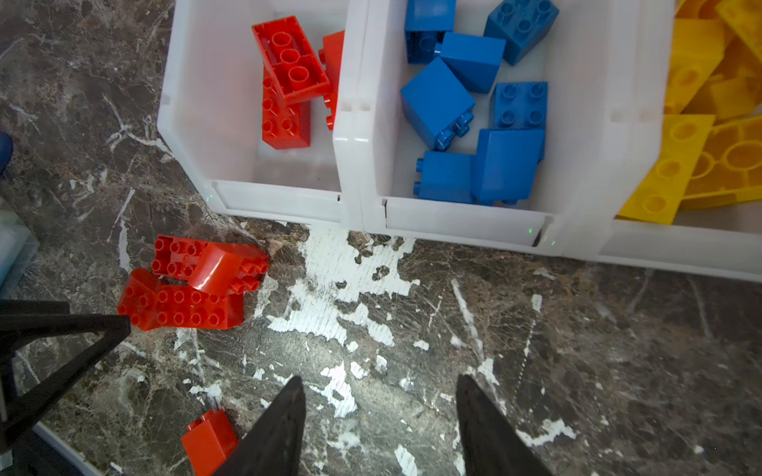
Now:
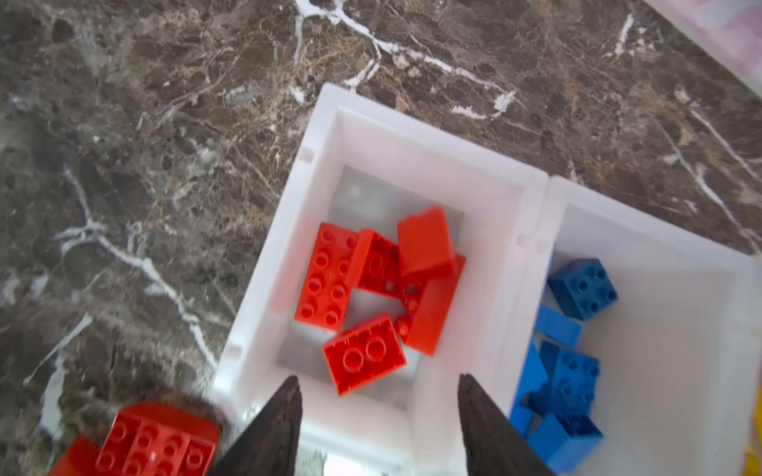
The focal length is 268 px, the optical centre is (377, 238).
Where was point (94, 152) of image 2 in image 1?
[116, 78]
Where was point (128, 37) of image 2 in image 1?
out of view
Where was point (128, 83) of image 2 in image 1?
[126, 23]
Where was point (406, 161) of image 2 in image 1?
out of view
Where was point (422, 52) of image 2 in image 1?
out of view
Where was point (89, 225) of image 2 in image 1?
[122, 128]
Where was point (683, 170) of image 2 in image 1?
out of view
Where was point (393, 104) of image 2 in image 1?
out of view
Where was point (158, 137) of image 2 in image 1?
[150, 51]
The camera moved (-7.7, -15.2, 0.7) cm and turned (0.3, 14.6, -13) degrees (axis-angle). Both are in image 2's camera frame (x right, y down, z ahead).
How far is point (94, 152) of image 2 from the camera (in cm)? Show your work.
Match in image 1: (116, 78)
Lens distortion: small, but non-square pixels can throw off triangulation
Estimated depth ≈ 19.1 cm
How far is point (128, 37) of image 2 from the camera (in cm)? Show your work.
Match in image 1: out of view, so can't triangulate
Estimated depth ≈ 19.9 cm
